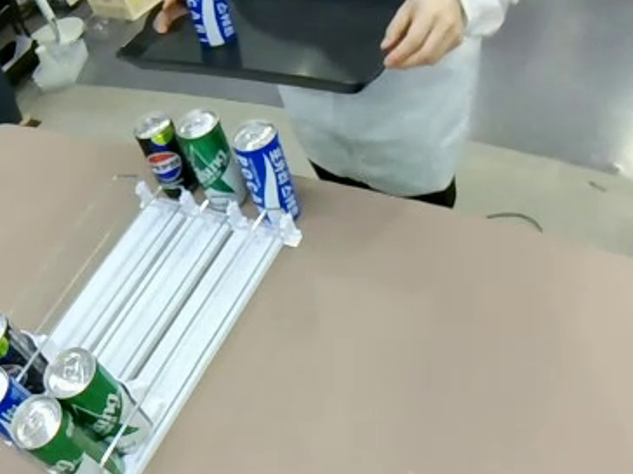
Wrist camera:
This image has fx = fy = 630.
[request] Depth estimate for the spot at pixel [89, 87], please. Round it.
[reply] 285 centimeters
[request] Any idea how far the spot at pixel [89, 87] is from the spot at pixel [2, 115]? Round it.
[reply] 48 centimeters
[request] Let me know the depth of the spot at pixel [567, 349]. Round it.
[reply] 60 centimeters
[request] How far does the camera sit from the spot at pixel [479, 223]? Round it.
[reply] 72 centimeters
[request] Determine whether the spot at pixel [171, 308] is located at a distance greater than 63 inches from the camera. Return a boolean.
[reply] false
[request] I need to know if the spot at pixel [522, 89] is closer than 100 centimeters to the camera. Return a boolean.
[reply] false
